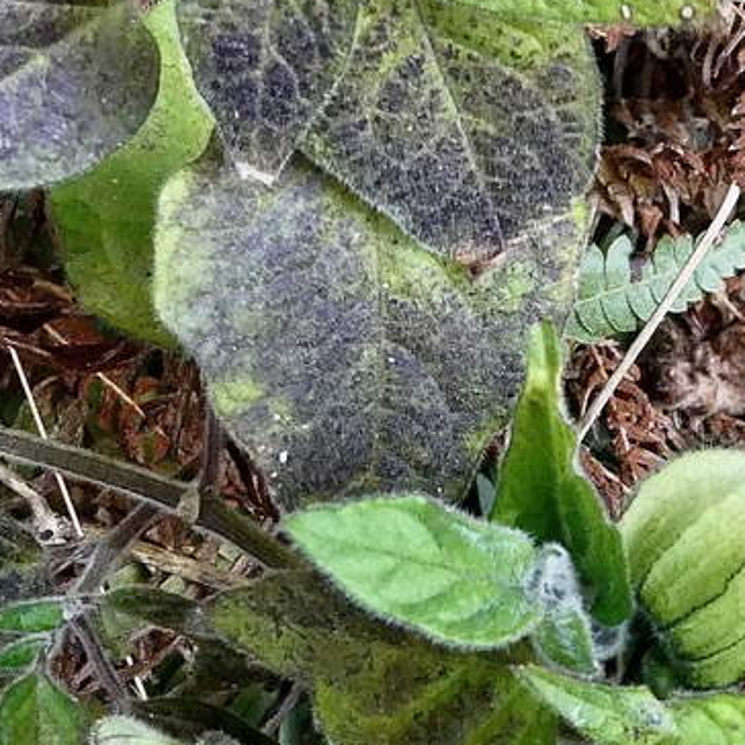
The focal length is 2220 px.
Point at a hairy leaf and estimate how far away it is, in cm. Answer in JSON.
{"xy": [346, 332], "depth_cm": 30.5}
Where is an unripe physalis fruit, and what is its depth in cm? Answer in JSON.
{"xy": [729, 561], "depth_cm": 28.4}
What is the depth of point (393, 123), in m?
0.302
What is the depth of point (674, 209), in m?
0.434
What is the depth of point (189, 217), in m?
0.300
